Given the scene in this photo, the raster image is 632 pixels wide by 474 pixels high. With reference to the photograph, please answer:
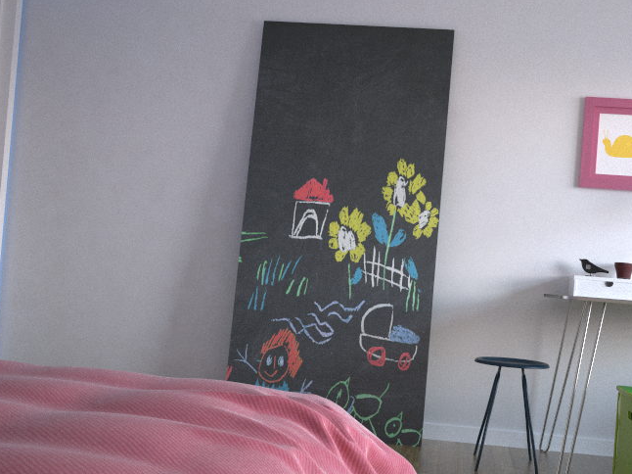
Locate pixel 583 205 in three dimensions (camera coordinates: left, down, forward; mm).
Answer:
(-1299, -155, 4134)

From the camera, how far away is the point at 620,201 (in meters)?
4.10

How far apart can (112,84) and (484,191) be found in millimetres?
1983

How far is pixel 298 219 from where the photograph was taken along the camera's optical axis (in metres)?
4.23

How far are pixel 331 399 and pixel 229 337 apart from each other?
650mm

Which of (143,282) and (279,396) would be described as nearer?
(279,396)

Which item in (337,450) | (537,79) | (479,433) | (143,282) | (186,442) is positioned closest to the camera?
(186,442)

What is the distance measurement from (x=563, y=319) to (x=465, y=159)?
3.01ft

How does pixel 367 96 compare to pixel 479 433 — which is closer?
pixel 479 433

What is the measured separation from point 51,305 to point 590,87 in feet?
9.61

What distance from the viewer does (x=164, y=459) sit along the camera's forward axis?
4.59ft

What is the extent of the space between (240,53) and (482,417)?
2.19m

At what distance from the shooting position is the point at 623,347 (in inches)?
160

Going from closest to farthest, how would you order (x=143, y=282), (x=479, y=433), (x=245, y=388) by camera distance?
(x=245, y=388), (x=479, y=433), (x=143, y=282)

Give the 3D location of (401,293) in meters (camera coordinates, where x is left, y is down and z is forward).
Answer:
(-0.41, 0.27, 4.10)

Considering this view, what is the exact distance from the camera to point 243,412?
1869 millimetres

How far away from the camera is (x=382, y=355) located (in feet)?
13.3

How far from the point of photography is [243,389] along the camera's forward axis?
83.6 inches

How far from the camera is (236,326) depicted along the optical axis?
4.20 meters

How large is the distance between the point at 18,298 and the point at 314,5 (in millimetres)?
2138

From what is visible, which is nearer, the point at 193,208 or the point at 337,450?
the point at 337,450

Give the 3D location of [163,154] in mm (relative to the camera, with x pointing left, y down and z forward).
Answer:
(773, -420, 4505)

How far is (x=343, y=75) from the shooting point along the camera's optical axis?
4308mm
